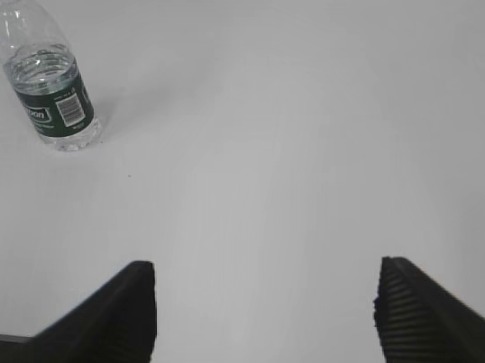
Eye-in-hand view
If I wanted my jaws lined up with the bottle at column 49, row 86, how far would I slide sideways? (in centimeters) Left by 18.1 centimeters
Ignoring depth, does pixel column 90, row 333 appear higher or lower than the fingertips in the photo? Lower
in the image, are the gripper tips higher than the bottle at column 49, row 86 No
